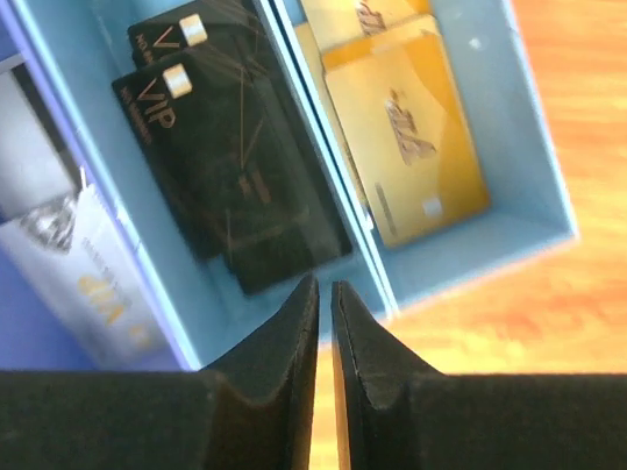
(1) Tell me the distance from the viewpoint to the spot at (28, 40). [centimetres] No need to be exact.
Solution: I'd estimate 16 cm.
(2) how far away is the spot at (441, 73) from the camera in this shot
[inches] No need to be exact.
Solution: I'd estimate 9 in.
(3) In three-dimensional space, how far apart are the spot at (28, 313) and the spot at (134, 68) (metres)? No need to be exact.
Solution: Straight line: 0.12 m.
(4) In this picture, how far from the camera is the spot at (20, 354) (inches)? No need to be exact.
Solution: Its depth is about 8 in.
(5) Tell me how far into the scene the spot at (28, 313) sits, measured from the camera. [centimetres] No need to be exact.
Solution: Looks like 22 cm.
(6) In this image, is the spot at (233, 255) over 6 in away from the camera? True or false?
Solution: True.
